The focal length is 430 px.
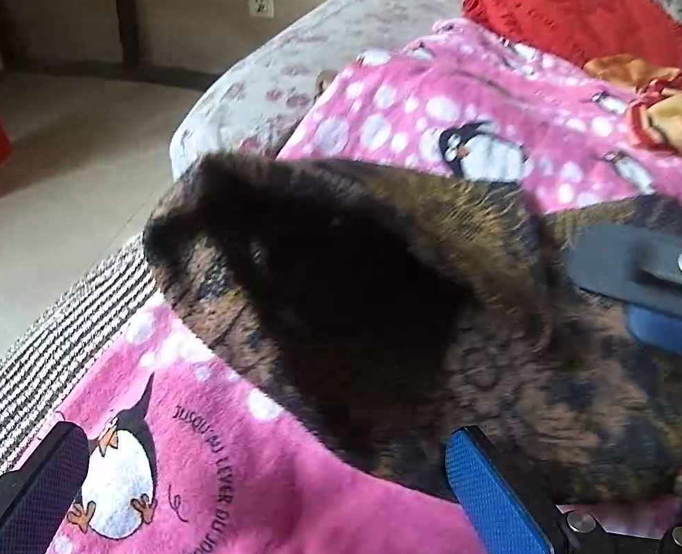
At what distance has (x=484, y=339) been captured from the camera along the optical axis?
0.487ft

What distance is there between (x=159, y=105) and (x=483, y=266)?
1.34 m

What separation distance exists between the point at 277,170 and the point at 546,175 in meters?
0.18

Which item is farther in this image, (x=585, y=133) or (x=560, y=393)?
(x=585, y=133)

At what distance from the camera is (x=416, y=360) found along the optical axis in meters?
0.14

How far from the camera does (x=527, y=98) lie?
34.1 cm

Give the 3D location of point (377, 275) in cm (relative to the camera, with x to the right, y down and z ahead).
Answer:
(1.2, -0.1, 13.7)

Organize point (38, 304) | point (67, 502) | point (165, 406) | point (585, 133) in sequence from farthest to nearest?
point (38, 304)
point (585, 133)
point (165, 406)
point (67, 502)

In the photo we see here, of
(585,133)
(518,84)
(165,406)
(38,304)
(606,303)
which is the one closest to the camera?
(165,406)

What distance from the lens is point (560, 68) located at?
0.46 meters

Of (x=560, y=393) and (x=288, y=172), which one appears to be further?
(x=560, y=393)

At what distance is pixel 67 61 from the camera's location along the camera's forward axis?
133.6 cm

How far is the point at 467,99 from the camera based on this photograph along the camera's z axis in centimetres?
23.0

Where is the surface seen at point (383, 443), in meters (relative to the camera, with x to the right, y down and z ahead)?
(0.012, 0.044, 0.109)

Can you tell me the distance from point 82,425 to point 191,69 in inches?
59.23

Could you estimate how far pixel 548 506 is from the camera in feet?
0.24

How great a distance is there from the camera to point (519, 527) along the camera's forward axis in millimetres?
70

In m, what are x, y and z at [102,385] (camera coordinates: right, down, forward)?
(-0.093, 0.042, 0.147)

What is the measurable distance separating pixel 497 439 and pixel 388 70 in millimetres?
210

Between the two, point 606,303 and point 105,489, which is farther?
point 606,303

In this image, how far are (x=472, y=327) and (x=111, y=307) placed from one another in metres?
0.16

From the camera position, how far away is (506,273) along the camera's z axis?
0.525 feet

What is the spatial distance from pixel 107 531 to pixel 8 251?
992 mm
